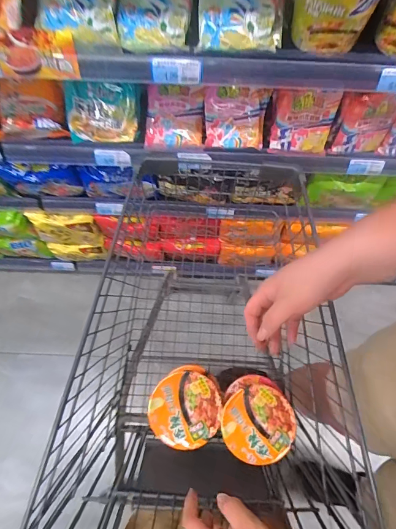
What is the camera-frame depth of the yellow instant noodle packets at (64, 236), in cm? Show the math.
Edges: (24, 212), (105, 257)
Actual size parallel to the image plane ≈ 30.7 cm
Size in the image = √((105 − 24)² + (257 − 212)²) = 93 px
Focal length ≈ 340 px
Depth = focal length × actual size / size in the image = 340 × 30.7 / 93 = 112.2 cm
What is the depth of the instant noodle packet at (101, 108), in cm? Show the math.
Edges: (65, 112), (138, 112)
Actual size parallel to the image plane ≈ 15.5 cm
Size in the image = 138 − 65 = 73 px
Depth = focal length × actual size / size in the image = 340 × 15.5 / 73 = 72.2 cm
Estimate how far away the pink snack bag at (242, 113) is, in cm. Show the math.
Edges: (204, 95), (271, 95)
Actual size parallel to the image plane ≈ 14.7 cm
Size in the image = 271 − 204 = 67 px
Depth = focal length × actual size / size in the image = 340 × 14.7 / 67 = 74.6 cm
